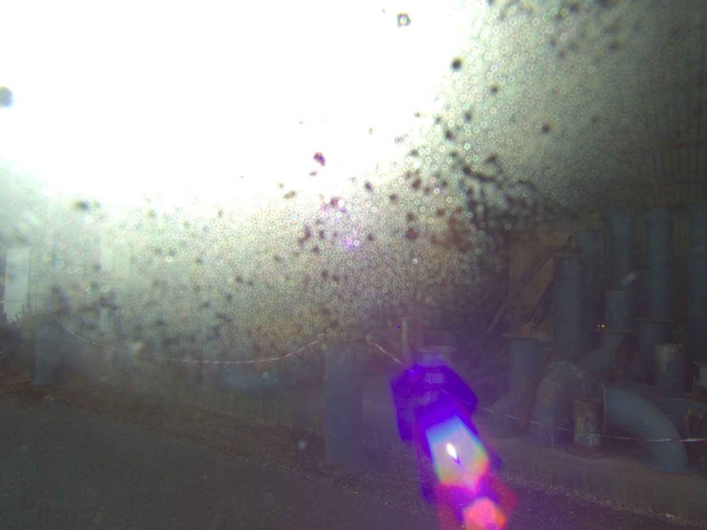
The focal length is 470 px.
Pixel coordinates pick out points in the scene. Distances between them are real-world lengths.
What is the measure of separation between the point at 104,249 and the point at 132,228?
1216mm

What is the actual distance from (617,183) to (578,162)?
3817mm

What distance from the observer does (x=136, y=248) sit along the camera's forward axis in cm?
1108

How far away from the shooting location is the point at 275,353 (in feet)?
21.2

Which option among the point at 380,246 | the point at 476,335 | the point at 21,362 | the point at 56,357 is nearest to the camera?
the point at 56,357

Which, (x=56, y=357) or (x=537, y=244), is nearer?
(x=56, y=357)

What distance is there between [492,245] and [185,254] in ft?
38.4

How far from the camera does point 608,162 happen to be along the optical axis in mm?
11955

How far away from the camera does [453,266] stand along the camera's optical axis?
19.5m

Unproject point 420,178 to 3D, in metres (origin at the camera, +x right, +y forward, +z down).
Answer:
(2.02, 14.10, -2.49)

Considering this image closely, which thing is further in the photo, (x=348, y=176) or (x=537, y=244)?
(x=348, y=176)

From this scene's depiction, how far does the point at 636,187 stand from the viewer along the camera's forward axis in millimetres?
13110

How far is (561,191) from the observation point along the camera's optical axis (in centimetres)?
1433

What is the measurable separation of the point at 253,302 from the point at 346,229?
1602 cm

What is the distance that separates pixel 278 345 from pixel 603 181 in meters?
10.8

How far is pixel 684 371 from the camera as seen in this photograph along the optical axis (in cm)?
522

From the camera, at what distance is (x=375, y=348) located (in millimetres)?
8667

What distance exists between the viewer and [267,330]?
743cm

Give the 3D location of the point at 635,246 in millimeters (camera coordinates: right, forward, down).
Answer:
(3933, 6421, -243)

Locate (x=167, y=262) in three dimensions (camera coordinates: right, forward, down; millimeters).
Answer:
(-4503, 11668, -67)

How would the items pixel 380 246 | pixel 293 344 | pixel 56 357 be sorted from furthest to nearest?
1. pixel 380 246
2. pixel 56 357
3. pixel 293 344

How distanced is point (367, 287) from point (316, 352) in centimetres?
1077

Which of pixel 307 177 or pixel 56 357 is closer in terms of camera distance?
pixel 56 357
